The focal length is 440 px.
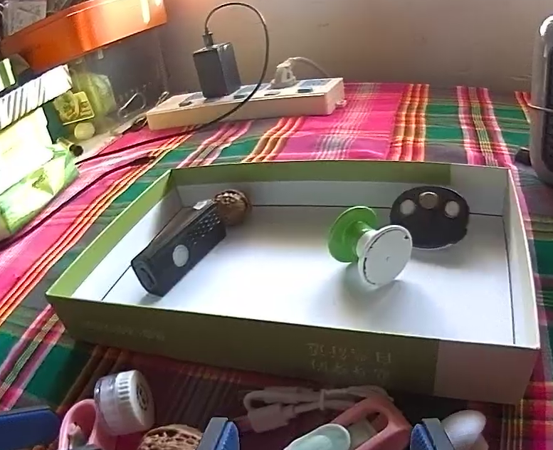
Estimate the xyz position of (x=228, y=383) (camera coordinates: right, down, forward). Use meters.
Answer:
(-0.023, 0.071, 0.188)

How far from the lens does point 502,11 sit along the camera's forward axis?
0.498 meters

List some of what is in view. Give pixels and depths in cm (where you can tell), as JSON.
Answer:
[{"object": "charger", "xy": [216, 72], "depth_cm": 52.6}, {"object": "white cable", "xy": [310, 401]}, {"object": "green-rimmed shallow box", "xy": [481, 372], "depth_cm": 14.3}]

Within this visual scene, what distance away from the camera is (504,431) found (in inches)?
5.45

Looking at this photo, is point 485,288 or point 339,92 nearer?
point 485,288

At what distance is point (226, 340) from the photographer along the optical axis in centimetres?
18.0

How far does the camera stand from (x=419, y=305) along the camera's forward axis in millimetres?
204

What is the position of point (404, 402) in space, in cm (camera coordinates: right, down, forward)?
(5.1, 7.0, 16.0)

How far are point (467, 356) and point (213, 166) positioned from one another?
0.737 ft

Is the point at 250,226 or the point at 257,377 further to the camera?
the point at 250,226

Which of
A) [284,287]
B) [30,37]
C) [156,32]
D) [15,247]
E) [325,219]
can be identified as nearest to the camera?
[284,287]

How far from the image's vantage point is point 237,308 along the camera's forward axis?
0.229m

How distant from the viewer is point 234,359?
0.615ft

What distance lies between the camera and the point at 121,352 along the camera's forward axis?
221 millimetres

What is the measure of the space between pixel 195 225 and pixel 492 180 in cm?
18.3

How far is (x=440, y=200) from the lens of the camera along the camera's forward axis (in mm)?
236

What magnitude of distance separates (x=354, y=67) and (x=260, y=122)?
23.0cm

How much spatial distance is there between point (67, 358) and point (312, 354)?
5.97 inches
